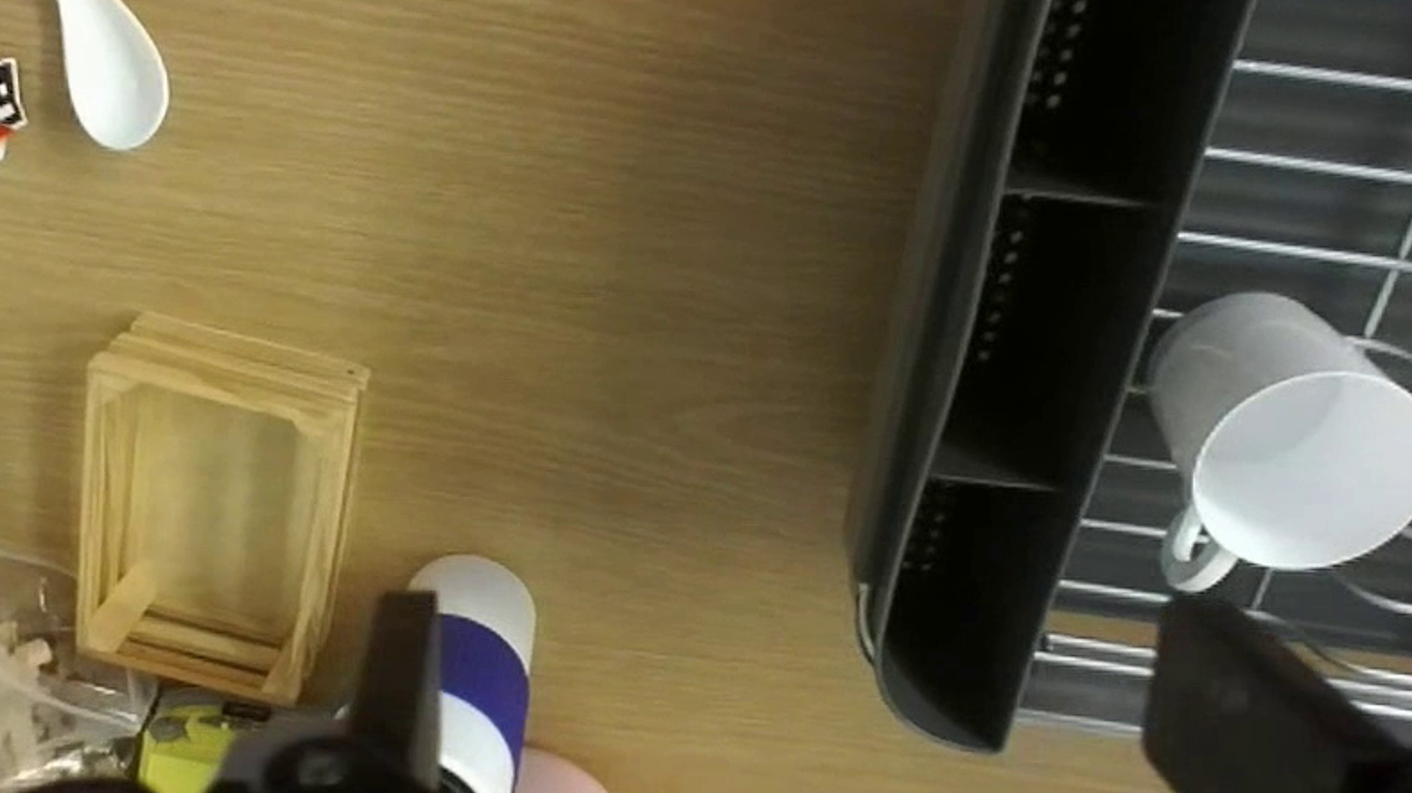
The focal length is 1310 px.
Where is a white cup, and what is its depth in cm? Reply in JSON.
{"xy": [1303, 442], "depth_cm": 43.1}
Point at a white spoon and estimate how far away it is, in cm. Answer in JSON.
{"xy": [115, 74], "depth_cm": 54.4}
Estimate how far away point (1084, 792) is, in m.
0.67
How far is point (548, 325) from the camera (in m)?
0.59
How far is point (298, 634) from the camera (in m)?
0.63
